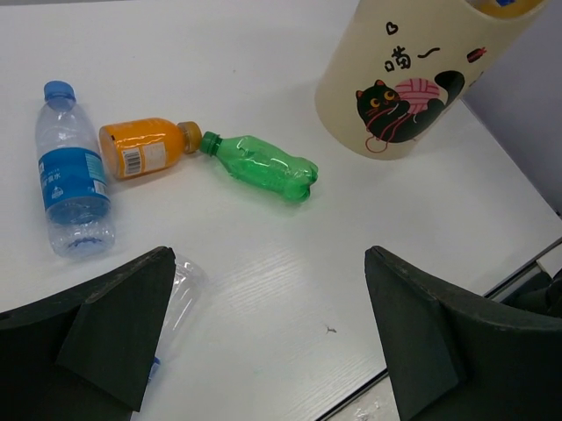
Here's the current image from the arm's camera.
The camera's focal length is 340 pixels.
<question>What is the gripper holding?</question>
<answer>The gripper is open and isn't holding anything.</answer>
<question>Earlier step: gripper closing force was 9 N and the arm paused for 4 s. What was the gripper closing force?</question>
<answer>The gripper closing force was 9 N.</answer>
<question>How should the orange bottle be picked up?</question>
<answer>Grip it gently around the middle of its body so it doesn't get crushed or roll away.</answer>
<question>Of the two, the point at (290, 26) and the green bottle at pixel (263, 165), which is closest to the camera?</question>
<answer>green bottle at pixel (263, 165)</answer>
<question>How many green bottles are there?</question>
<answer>One green bottle.</answer>
